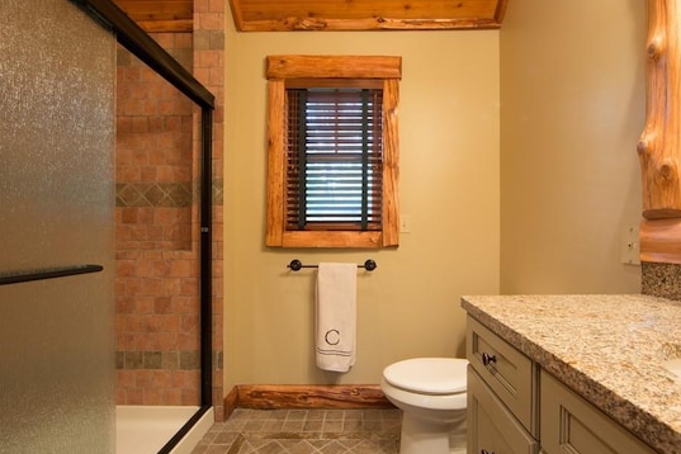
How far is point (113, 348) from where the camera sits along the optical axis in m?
1.15

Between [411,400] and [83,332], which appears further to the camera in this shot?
[411,400]

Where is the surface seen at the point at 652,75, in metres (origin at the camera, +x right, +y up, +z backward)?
(0.89, 0.43, -0.85)

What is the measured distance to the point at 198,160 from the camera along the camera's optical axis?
1.85m

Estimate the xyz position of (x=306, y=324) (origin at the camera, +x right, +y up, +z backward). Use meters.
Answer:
(-0.20, -0.60, -1.93)

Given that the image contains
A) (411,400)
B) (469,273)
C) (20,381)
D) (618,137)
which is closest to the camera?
(20,381)

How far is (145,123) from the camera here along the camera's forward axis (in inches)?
79.3

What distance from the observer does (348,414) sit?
179 centimetres

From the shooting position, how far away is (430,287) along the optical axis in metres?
1.90

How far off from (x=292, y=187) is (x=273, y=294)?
675 mm

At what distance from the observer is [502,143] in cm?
185

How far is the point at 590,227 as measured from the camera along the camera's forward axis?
112 centimetres

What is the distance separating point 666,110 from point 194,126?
2.01m

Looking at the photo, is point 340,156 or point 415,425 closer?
point 415,425

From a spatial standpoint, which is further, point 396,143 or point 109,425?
point 396,143

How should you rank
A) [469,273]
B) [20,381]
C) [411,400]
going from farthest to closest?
1. [469,273]
2. [411,400]
3. [20,381]

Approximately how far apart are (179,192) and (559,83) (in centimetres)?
207

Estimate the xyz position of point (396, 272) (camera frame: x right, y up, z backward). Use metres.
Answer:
(0.35, -0.28, -1.91)

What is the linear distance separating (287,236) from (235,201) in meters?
0.38

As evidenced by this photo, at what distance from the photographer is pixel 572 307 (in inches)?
29.9

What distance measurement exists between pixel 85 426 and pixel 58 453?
0.27 feet

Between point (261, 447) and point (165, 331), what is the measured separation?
31.7 inches

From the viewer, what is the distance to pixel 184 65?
203cm
